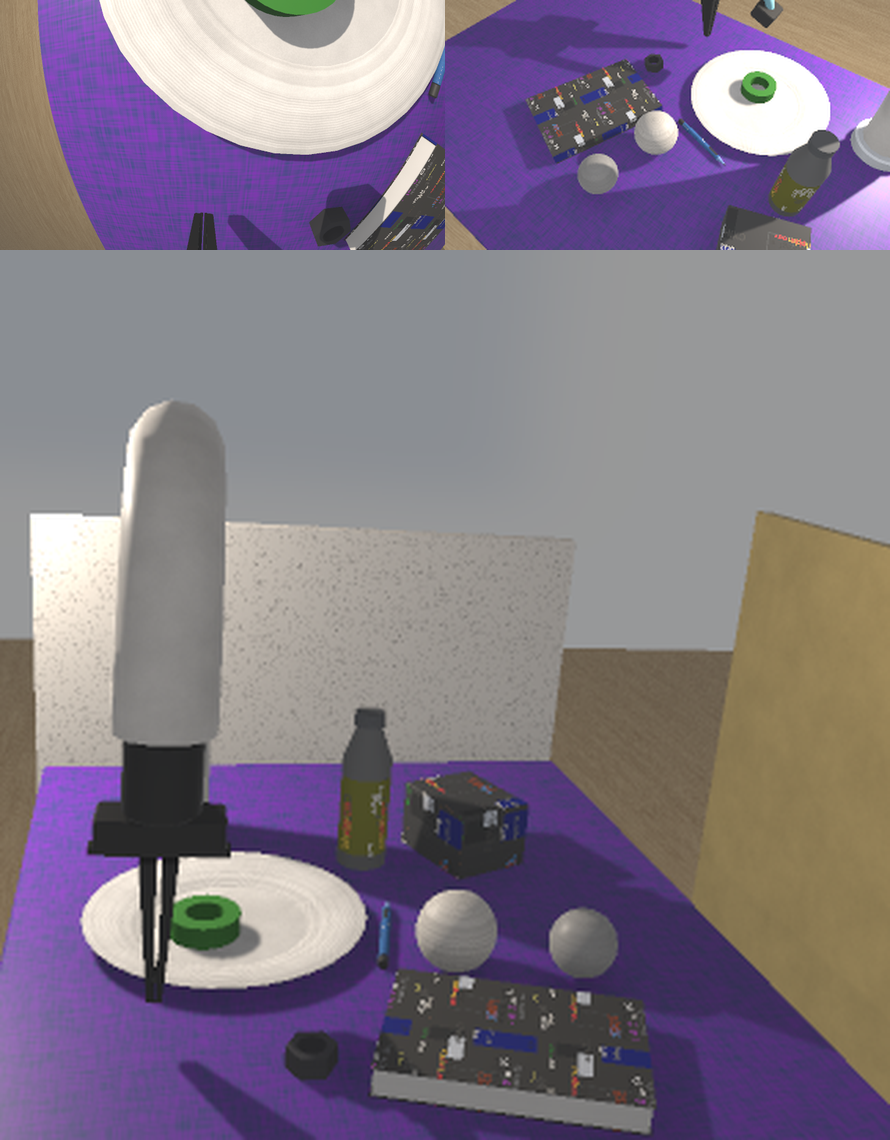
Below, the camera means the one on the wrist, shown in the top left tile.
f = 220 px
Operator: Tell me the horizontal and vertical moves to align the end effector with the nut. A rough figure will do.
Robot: 0.10 m to the right and 0.03 m down
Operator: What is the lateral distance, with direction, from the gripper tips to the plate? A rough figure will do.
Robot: 0.04 m to the right
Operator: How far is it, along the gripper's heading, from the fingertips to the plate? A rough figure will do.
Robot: 0.03 m
